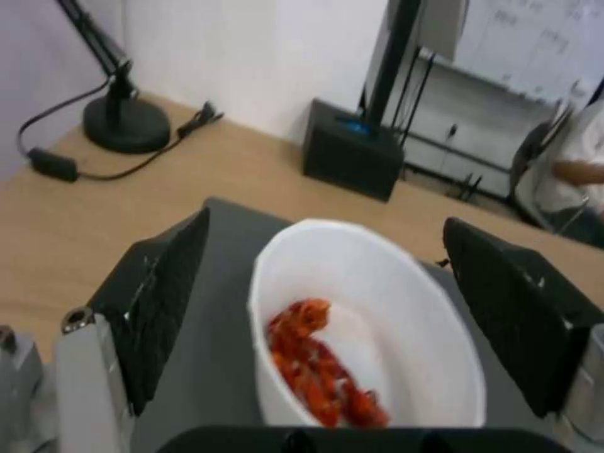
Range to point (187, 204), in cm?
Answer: 50.9
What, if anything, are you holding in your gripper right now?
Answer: Nothing appears to be held; the gripper's jaws are wide open.
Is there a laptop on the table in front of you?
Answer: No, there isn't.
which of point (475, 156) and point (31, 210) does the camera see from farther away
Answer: point (475, 156)
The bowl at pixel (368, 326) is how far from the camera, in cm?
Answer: 39.2
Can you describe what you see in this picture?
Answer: A white container with some red-orange items inside sits on a dark mat on a wooden table between two open black gripper fingers, with a black lamp base, a cable and a black box behind it and part of a person at the right edge.
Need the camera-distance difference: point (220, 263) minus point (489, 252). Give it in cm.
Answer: 34.1
